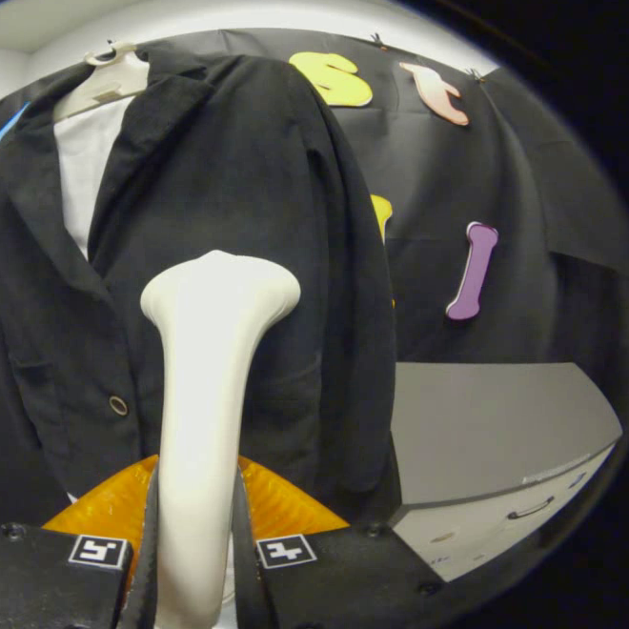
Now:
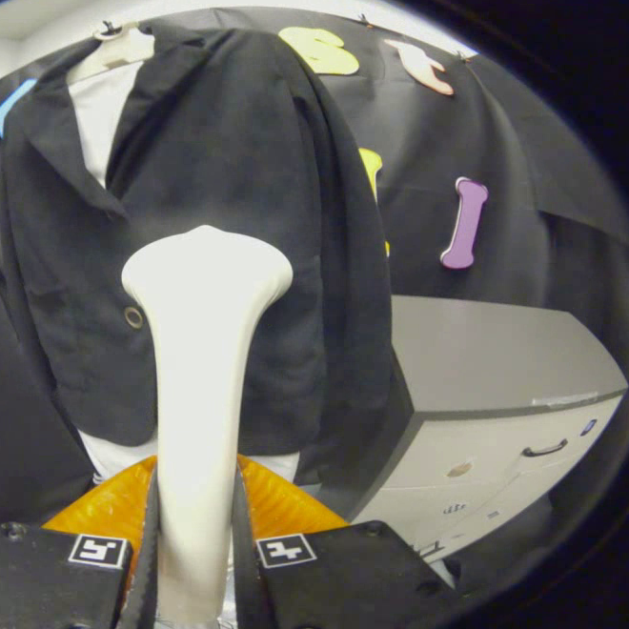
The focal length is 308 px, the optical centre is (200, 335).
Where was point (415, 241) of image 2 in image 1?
[421, 295]
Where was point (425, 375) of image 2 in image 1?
[418, 460]
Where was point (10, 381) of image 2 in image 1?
[1, 418]
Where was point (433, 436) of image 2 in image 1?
[418, 517]
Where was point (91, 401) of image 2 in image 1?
[76, 470]
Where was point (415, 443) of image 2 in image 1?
[399, 528]
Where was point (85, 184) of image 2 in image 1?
[64, 255]
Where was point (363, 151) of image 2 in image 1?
[374, 197]
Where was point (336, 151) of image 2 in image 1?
[353, 224]
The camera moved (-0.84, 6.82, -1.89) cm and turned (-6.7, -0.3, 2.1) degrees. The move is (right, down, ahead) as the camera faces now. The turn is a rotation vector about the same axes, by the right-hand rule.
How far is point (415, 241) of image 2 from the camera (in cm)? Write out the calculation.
In image 1: (421, 295)
Lens distortion: too large to triangulate
Estimated depth ≈ 58.5 cm
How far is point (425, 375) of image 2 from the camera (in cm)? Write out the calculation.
In image 1: (418, 460)
Lens distortion: too large to triangulate
Estimated depth ≈ 25.4 cm
